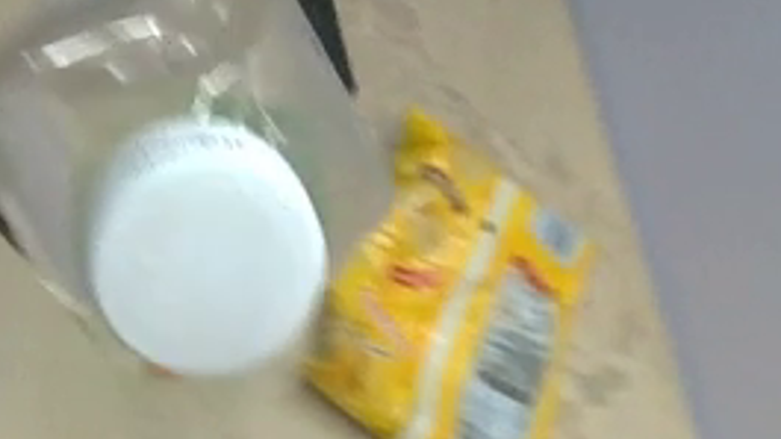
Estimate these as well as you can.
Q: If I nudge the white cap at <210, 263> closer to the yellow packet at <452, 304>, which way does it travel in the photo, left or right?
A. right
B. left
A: A
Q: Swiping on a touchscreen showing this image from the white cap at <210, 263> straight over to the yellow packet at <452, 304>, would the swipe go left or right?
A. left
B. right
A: B
